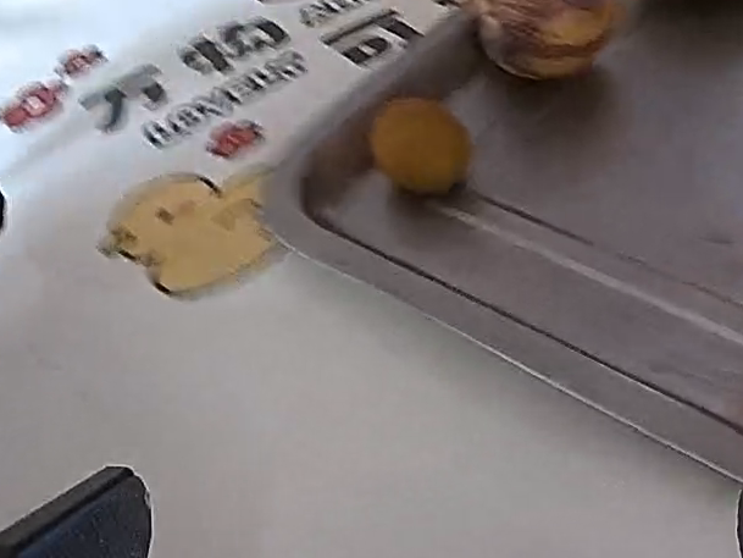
> Moving the small brown fruit at (422, 150) horizontally to reach the steel tray at (626, 216): right or left?
1) left
2) right
2) right
> Would the robot find the small brown fruit at (422, 150) narrow enough for its fingers, which open to 60 mm?
1) No
2) Yes
2) Yes
